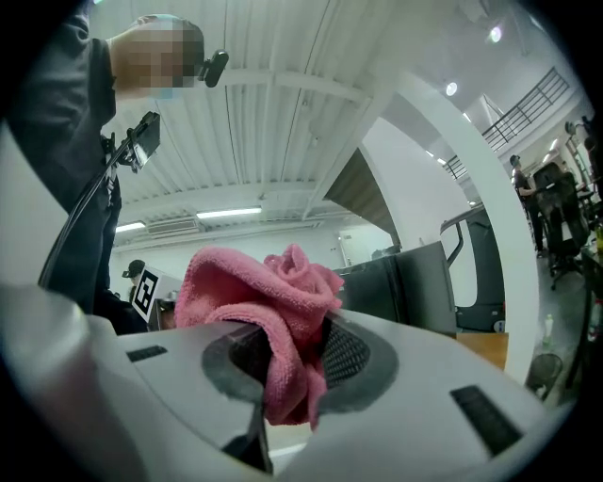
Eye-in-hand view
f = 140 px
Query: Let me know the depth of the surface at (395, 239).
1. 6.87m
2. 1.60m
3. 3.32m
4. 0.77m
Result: 3. 3.32m
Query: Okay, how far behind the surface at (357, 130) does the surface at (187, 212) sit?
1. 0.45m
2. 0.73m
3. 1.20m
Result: 3. 1.20m
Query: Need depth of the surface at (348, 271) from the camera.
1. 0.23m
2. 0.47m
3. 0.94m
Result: 2. 0.47m
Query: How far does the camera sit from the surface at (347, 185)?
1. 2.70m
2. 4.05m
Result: 1. 2.70m
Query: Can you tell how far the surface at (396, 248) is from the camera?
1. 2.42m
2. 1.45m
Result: 1. 2.42m
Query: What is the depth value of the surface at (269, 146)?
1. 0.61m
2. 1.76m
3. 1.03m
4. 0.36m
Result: 2. 1.76m
